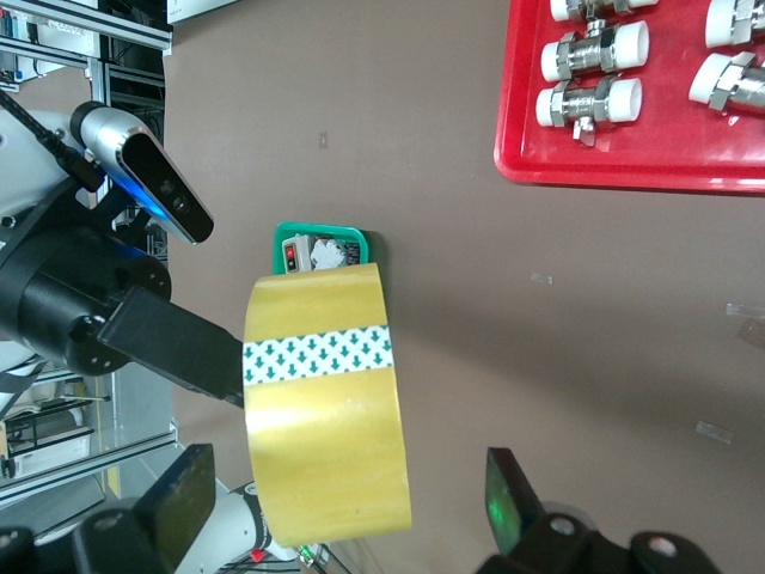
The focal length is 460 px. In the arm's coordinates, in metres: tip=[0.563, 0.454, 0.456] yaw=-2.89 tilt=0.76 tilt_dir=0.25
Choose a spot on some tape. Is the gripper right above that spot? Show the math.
Tape: pixel (325, 407)
Going straight down, the gripper lands at: (355, 457)
Offset right in the picture ~ 0.002 m
Offset up in the picture ~ 0.023 m
Picture right, in the arm's axes = (cos(yaw), sin(yaw)) = (cos(-2.89), sin(-2.89)) = (-0.969, -0.249)
Picture up, in the arm's axes = (-sin(yaw), cos(yaw)) = (0.249, -0.969)
Move = offset right * picture right + offset up * picture up = 0.002 * (-0.969, -0.249) + 0.023 * (0.249, -0.969) = (0.004, -0.023) m
New position = tip + move = (0.563, 0.454) + (0.004, -0.023) = (0.567, 0.431) m
Length of the move = sqrt(0.004**2 + (-0.023)**2) = 0.023 m
Lined up (within 0.02 m)? 0.023 >= 0.02, so no
